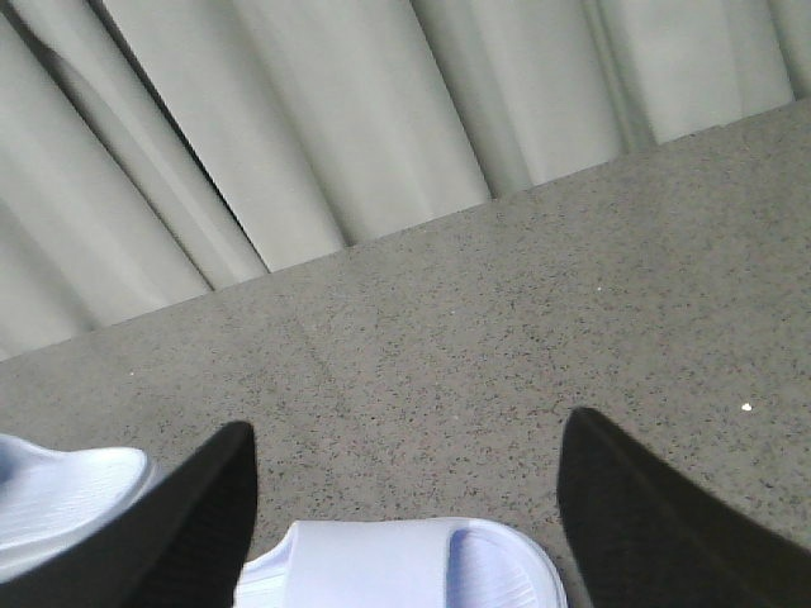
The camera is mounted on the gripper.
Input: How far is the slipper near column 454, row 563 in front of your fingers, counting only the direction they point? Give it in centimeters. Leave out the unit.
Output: 13.8
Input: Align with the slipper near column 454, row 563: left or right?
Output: right
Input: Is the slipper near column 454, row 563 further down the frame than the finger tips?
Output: yes
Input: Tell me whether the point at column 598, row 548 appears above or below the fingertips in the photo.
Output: below
